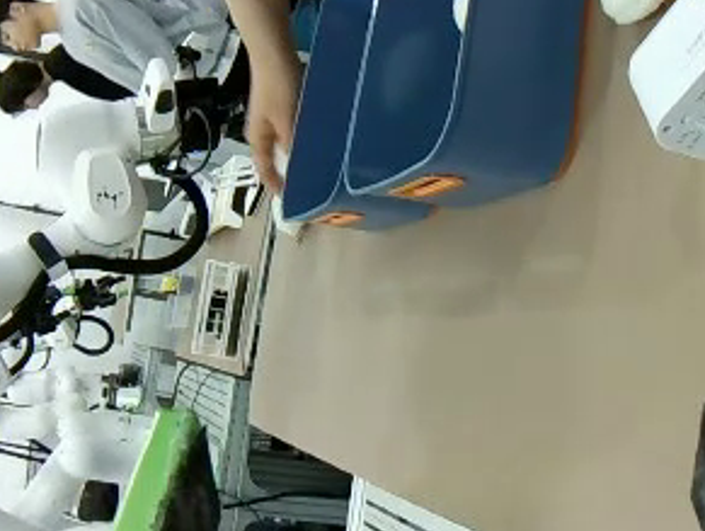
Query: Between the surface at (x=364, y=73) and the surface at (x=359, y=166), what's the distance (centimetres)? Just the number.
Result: 7.8
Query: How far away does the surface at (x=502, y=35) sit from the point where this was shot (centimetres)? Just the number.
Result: 53.8
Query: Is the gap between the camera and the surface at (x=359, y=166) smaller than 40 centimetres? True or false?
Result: False.
